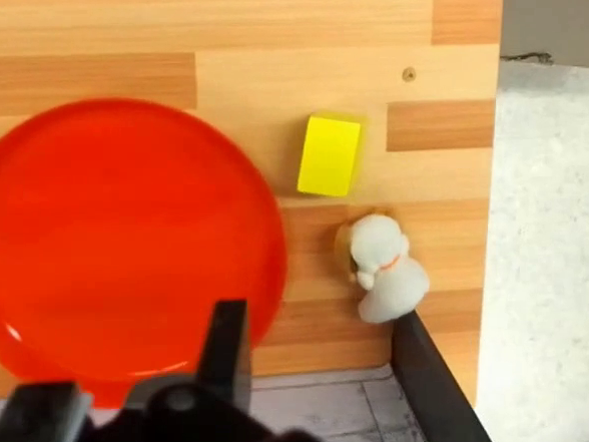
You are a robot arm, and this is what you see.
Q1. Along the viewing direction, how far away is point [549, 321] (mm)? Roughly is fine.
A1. 1064 mm.

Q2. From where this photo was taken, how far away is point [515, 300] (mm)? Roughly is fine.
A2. 1050 mm.

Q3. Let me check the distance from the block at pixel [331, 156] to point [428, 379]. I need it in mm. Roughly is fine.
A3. 133 mm.

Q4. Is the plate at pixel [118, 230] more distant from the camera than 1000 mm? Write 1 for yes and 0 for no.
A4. 0

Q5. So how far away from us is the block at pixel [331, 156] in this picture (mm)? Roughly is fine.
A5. 401 mm.

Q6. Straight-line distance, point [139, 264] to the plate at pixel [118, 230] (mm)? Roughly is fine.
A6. 23 mm.

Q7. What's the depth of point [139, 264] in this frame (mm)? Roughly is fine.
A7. 430 mm.

